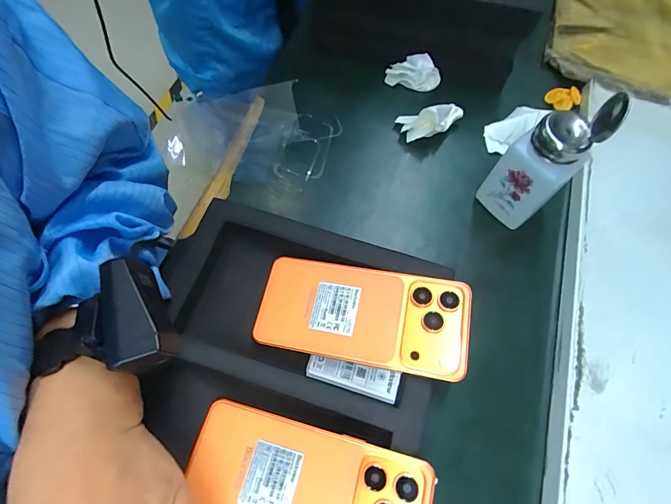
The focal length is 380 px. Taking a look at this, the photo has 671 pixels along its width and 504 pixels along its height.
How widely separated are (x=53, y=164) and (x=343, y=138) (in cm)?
26.1

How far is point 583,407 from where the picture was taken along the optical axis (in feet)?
0.93

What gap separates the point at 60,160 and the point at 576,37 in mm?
562

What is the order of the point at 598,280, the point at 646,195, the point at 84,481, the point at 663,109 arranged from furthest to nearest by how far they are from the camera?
the point at 663,109
the point at 646,195
the point at 598,280
the point at 84,481

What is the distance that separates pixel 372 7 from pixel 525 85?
0.20m

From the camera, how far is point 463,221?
373mm

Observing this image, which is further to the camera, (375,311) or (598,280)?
(598,280)

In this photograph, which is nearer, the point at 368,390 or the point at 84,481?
the point at 84,481

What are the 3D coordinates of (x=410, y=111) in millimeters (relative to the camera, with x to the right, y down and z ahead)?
(82, -152, 409)

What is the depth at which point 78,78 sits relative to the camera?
23.4 centimetres

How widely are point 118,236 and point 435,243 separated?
0.874 ft

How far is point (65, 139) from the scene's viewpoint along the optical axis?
0.744 feet

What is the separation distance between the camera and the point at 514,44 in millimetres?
388

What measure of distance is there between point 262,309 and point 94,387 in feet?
0.40

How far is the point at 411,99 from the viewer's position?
16.98 inches

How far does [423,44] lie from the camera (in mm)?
395

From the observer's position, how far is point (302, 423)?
26.4 centimetres

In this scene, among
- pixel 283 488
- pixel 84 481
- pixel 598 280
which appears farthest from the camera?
pixel 598 280

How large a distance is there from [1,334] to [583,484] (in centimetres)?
37.4

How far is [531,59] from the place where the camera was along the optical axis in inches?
17.33

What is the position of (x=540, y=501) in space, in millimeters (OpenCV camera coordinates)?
(140, 170, 258)

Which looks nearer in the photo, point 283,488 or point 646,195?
point 283,488

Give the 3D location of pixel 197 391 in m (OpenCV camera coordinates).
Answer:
(-0.106, 0.107, 0.290)
